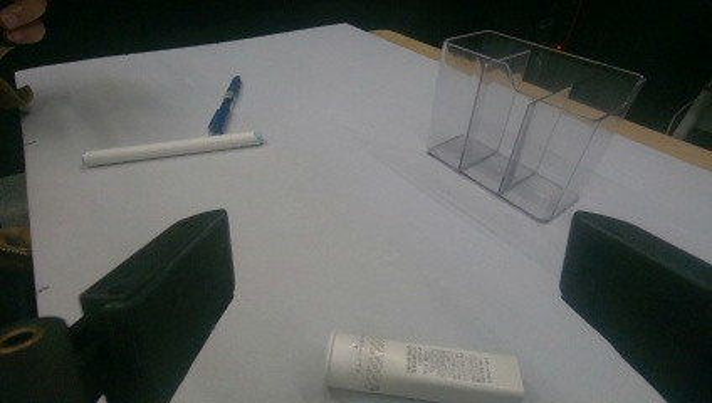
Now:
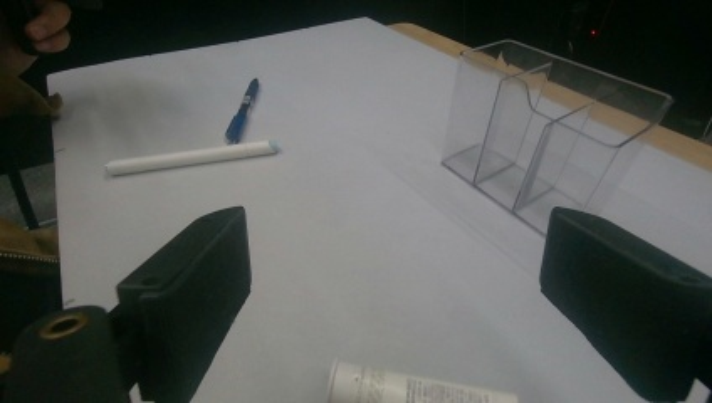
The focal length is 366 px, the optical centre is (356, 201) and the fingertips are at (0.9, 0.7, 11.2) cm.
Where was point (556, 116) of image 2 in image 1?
[539, 96]
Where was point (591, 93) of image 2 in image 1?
[568, 79]
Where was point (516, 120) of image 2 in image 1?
[497, 111]
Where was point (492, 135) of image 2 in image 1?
[475, 126]
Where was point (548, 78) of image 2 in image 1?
[527, 65]
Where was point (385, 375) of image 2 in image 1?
[384, 342]
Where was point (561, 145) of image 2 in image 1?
[542, 129]
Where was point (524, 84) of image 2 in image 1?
[506, 68]
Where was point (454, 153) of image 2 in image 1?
[439, 143]
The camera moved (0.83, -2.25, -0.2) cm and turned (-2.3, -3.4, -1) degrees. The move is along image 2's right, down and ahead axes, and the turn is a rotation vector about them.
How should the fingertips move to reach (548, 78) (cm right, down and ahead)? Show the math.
In image 1: (527, 65)
Lens distortion: small
Without the rotation = (527, 65) rotated by (2.3, 3.4, 1) degrees = (560, 47)
Disparity in y = 47 − 78 = -31 px
Pixels from centre = 47 − 201 = -154 px
Depth = (focal length × move down − pixels from centre × move ahead) ÷ disparity = (366 × (-2.25) − (-154) × (-0.2)) ÷ (-31) = (-823.5 − 30.8) ÷ (-31) = -854.3 ÷ (-31) = 27.6 cm
Right of the camera ≈ 14.6 cm
Down from the camera ≈ -9.4 cm
Offset = (right, down, depth) − fingertips = (14.6, -9.4, 27.6) − (0.9, 0.7, 11.2) = (13.7, -10.1, 16.4) cm
Would closing now pinch that exact spot? no
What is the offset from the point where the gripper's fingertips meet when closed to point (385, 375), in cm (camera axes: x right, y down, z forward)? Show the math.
In image 1: (384, 342)
Lens distortion: small
Without the rotation = (384, 342) rotated by (2.3, 3.4, 1) degrees = (403, 327)
Disparity in y = 327 − 375 = -48 px
Pixels from centre = 327 − 201 = 126 px
Depth = (focal length × move down − pixels from centre × move ahead) ÷ disparity = (366 × (-2.25) − 126 × (-0.2)) ÷ (-48) = (-823.5 − (-25.2)) ÷ (-48) = -798.3 ÷ (-48) = 16.6 cm
Right of the camera = (x − centre x) × depth ÷ focal length = (385 − 356) × 16.6 ÷ 366 = 1.3 cm
Down from the camera = (y − centre y) × depth ÷ focal length = (375 − 201) × 16.6 ÷ 366 = 7.9 cm
Offset = (right, down, depth) − fingertips = (1.3, 7.9, 16.6) − (0.9, 0.7, 11.2) = (0.4, 7.2, 5.4) cm
Would closing now pinch that exact spot? no
